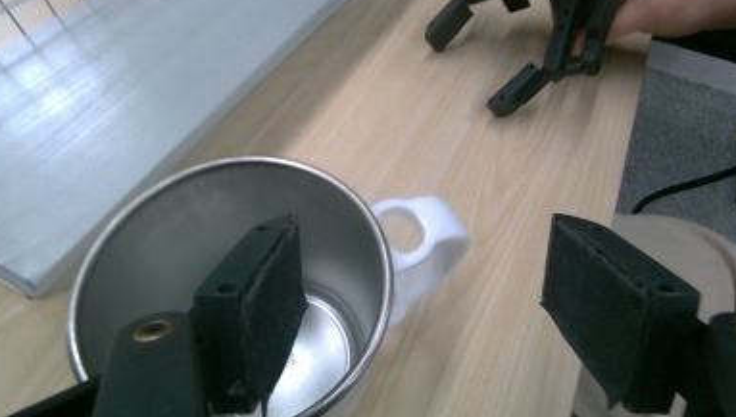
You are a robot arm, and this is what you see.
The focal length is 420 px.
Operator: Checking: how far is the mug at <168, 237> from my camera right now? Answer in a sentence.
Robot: It's 143 millimetres away.
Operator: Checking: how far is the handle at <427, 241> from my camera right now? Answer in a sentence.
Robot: It's 140 millimetres away.
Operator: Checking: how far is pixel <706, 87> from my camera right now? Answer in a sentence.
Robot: It's 1347 millimetres away.
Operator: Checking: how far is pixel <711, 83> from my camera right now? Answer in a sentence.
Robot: It's 1336 millimetres away.
